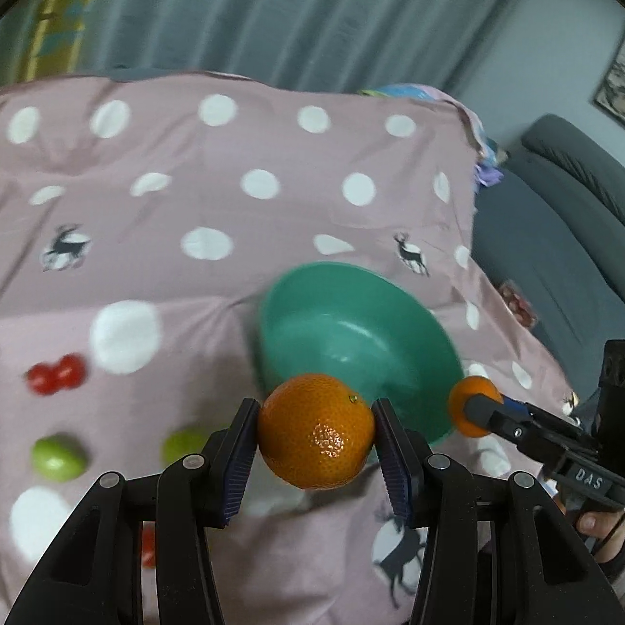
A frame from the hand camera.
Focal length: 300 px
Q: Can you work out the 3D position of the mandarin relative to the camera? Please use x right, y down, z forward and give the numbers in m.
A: (0.000, 0.033, 0.092)
